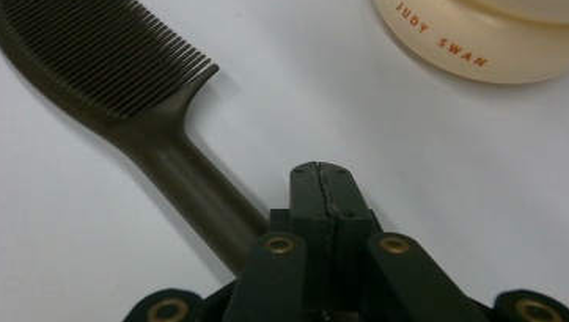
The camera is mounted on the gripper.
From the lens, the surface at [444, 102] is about 5.3 in away.
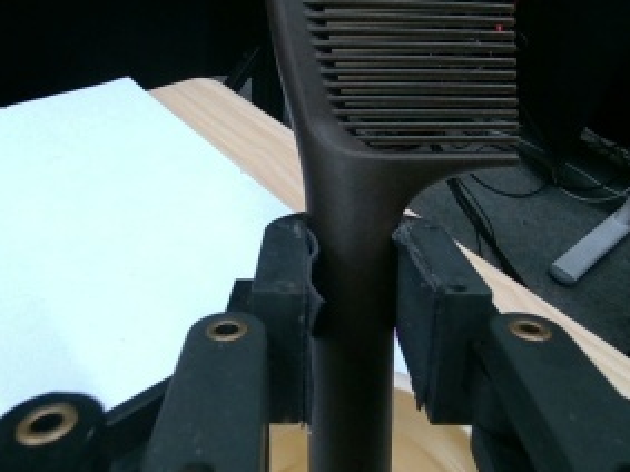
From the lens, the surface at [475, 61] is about 3.6 in away.
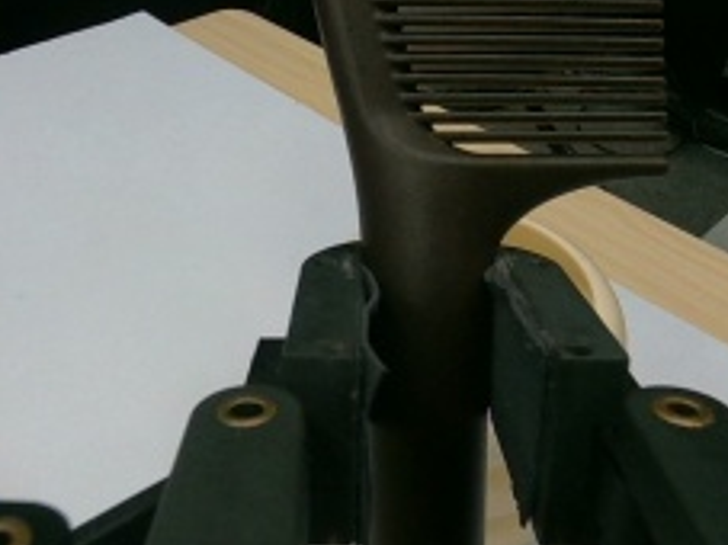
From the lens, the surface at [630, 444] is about 2.7 in away.
